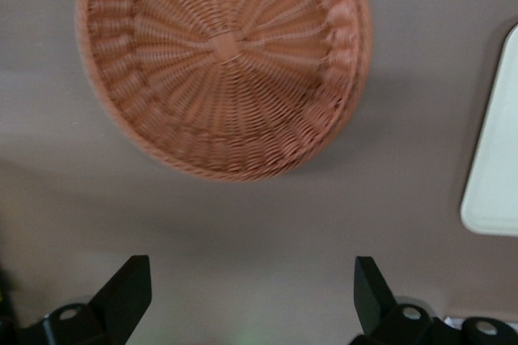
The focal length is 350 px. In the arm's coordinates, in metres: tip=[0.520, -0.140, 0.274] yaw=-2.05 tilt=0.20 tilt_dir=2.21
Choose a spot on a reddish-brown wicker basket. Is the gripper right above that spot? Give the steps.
Reddish-brown wicker basket: at (226, 39)
Where the gripper would land: (288, 120)
Gap right in the image ~ -0.069 m
Gap up in the image ~ 0.089 m
Image right, in the arm's axes = (cos(yaw), sin(yaw)) = (cos(-2.05), sin(-2.05)) = (-0.461, -0.887)
Image up, in the arm's axes = (-sin(yaw), cos(yaw)) = (0.887, -0.461)
Move = gap right * image right + gap up * image up = -0.069 * (-0.461, -0.887) + 0.089 * (0.887, -0.461) = (0.111, 0.020) m
Target = tip + move = (0.520, -0.140) + (0.111, 0.020) = (0.631, -0.120) m
Distance to move = sqrt(0.111**2 + 0.020**2) = 0.113 m
Lined up (within 0.02 m)? 0.113 >= 0.02, so no
